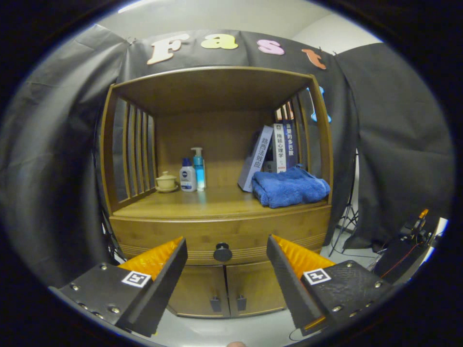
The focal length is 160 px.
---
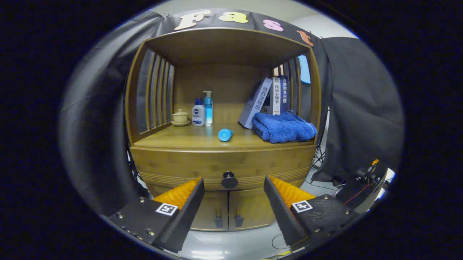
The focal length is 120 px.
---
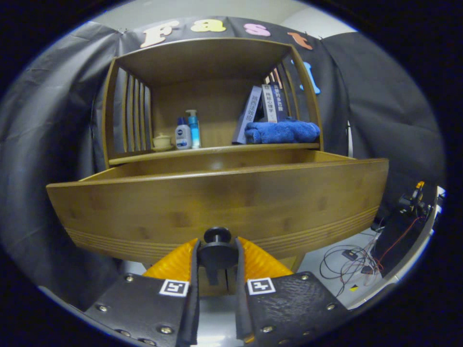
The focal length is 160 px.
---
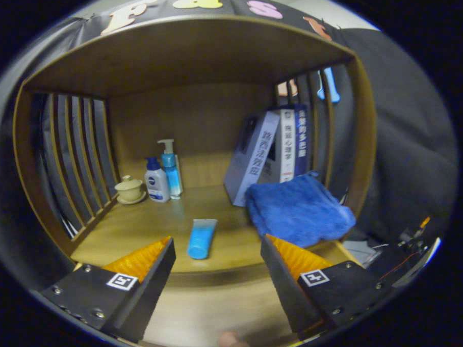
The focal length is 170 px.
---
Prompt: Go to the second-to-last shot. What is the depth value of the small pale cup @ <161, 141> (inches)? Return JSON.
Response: {"estimate_in": 21.4}

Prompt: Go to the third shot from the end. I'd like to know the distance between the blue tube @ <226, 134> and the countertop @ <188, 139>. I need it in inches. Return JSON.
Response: {"estimate_in": 4.2}

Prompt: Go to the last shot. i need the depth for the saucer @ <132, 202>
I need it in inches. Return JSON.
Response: {"estimate_in": 15.5}

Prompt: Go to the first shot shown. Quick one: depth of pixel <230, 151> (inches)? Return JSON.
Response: {"estimate_in": 25.8}

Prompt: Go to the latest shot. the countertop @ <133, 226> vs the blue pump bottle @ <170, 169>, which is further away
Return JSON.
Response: {"estimate": "blue pump bottle"}

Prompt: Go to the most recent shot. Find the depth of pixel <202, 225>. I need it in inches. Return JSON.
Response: {"estimate_in": 12.1}

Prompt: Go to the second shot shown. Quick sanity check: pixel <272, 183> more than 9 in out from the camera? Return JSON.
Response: {"estimate": false}

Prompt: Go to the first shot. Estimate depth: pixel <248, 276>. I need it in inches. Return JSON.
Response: {"estimate_in": 12.2}

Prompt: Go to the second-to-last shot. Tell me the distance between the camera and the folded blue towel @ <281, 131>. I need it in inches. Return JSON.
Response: {"estimate_in": 13.2}

